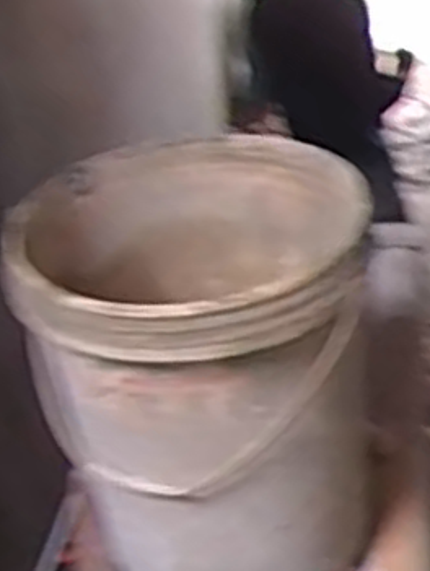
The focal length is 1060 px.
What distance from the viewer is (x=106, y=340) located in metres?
0.864

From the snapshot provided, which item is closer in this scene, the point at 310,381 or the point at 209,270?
the point at 310,381

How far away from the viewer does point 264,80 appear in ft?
8.519

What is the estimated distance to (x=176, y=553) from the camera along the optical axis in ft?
3.197

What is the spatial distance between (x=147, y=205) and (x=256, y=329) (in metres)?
0.260

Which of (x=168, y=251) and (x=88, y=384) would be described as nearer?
(x=88, y=384)

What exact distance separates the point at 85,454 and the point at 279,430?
0.592 ft

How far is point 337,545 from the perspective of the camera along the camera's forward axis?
3.234 ft

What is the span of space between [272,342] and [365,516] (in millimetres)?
277

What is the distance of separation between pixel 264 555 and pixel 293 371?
216 mm

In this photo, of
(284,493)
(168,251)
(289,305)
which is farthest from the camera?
(168,251)

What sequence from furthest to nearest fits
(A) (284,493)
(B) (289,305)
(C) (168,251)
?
(C) (168,251), (A) (284,493), (B) (289,305)

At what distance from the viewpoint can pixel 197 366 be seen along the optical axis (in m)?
0.836

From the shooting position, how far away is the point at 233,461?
89.1 centimetres

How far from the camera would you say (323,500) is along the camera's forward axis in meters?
0.939

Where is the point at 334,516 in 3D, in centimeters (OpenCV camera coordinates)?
(11.0, 21.4, 96.7)

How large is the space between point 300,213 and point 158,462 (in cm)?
29.2

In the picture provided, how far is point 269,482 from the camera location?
0.904 meters

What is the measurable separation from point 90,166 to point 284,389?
1.103 feet

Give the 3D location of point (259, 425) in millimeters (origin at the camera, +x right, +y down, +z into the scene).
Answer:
(36, 114, 861)

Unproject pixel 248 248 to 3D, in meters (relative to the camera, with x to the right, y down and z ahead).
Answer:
(0.033, -0.036, 1.053)

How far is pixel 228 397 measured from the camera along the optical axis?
85.0 centimetres

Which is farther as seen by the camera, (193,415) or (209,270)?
(209,270)
